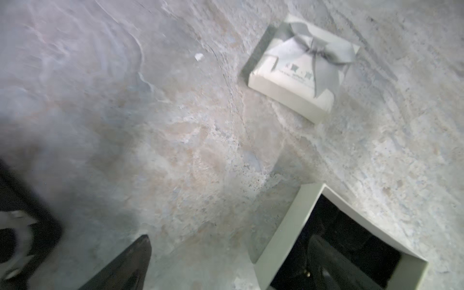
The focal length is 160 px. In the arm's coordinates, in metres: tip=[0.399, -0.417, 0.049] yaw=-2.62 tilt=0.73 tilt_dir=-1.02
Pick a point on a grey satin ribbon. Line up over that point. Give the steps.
Grey satin ribbon: at (332, 54)
Where the gripper would land: (230, 227)
Error right in the image ≈ 0.088 m
Error up in the image ≈ 0.129 m
Image right, in the arm's axes = (cos(yaw), sin(yaw)) = (cos(-2.62), sin(-2.62)) = (-0.867, -0.498)
Image up, in the arm's axes = (-sin(yaw), cos(yaw)) = (0.498, -0.867)
Move = error right * image right + error up * image up = 0.088 * (-0.867, -0.498) + 0.129 * (0.498, -0.867) = (-0.012, -0.156) m
Target = tip + move = (0.399, -0.417) + (-0.012, -0.156) = (0.387, -0.573) m
Length of the move = sqrt((-0.012)^2 + (-0.156)^2) = 0.156 m
Already lined up (within 0.02 m)? 0.156 >= 0.02, so no
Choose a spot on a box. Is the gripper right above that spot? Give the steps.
Box: at (409, 270)
Where the gripper would land: (230, 227)
Error right in the image ≈ 0.113 m
Error up in the image ≈ -0.020 m
Image right, in the arm's axes = (cos(yaw), sin(yaw)) = (cos(-2.62), sin(-2.62)) = (-0.867, -0.498)
Image up, in the arm's axes = (-sin(yaw), cos(yaw)) = (0.498, -0.867)
Move = error right * image right + error up * image up = 0.113 * (-0.867, -0.498) + (-0.020) * (0.498, -0.867) = (-0.108, -0.039) m
Target = tip + move = (0.399, -0.417) + (-0.108, -0.039) = (0.291, -0.456) m
Length of the move = sqrt((-0.108)^2 + (-0.039)^2) = 0.115 m
Lined up (within 0.02 m)? 0.115 >= 0.02, so no
